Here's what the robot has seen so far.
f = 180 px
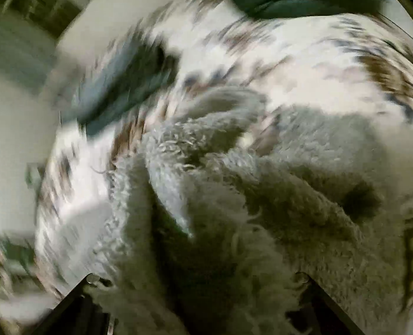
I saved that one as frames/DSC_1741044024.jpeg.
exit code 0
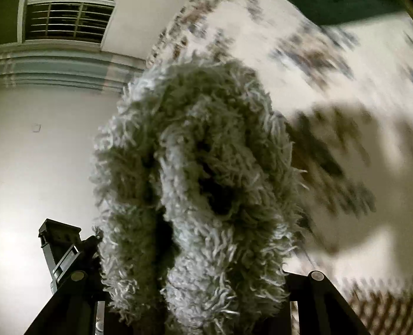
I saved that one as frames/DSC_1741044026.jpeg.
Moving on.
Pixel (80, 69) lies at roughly 1334 millimeters from the camera.
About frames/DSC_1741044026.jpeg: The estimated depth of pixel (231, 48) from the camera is 453 millimeters.
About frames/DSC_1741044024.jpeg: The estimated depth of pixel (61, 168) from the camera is 421 millimeters.
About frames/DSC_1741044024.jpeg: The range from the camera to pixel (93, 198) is 279 millimeters.
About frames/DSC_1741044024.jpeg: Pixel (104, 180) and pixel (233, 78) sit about 269 millimeters from each other.
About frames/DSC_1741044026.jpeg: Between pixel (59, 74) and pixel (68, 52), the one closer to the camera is pixel (68, 52).
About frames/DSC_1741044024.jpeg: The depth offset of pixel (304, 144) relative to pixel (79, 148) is -233 millimeters.
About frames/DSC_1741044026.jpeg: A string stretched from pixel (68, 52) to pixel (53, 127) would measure 832 millimeters.
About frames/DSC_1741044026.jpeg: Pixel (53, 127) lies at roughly 1395 millimeters from the camera.
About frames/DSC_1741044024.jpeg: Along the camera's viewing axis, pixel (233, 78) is 238 millimeters out.
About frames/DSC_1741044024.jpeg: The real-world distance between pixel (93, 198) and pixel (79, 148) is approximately 202 millimeters.
